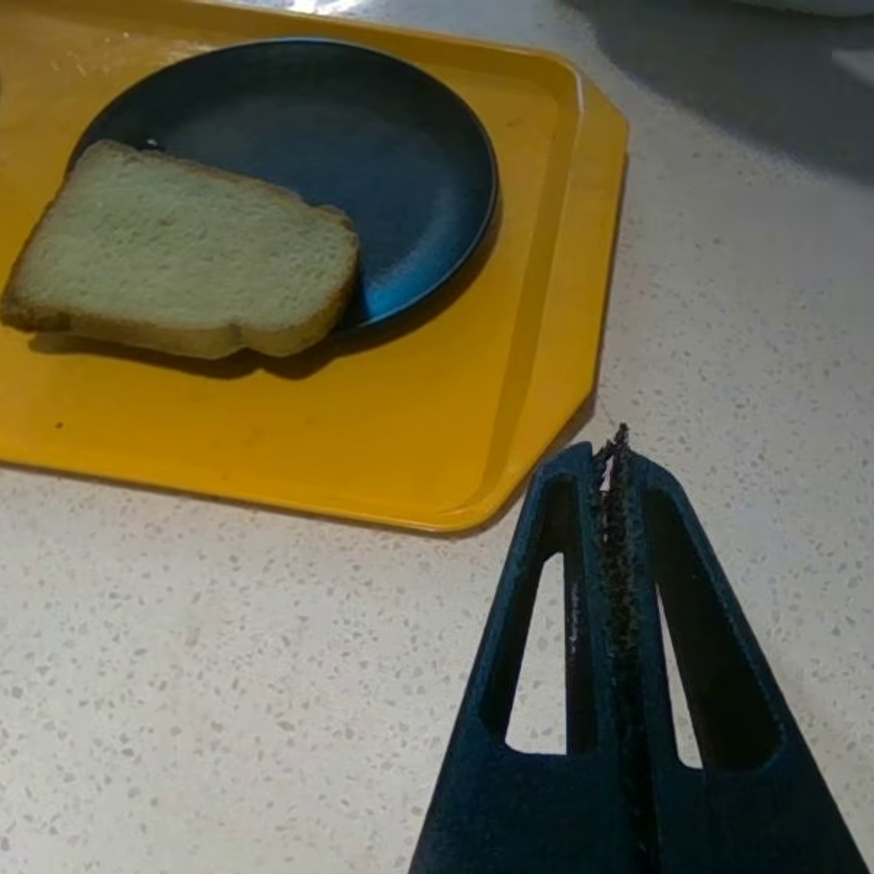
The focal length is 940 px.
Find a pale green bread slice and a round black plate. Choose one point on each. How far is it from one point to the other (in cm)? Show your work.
Pale green bread slice: pixel (180, 259), depth ~ 39.6 cm
Round black plate: pixel (323, 118), depth ~ 47.9 cm
Gap across the image ~ 10.5 cm
Depth gap = 47.9 - 39.6 = 8.3 cm
Distance = sqrt(gap across the image**2 + depth gap**2) = sqrt(10.5**2 + 8.3**2) = 13.4 cm
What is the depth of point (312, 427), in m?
0.395
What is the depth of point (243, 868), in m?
0.313
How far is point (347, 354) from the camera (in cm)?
41.5
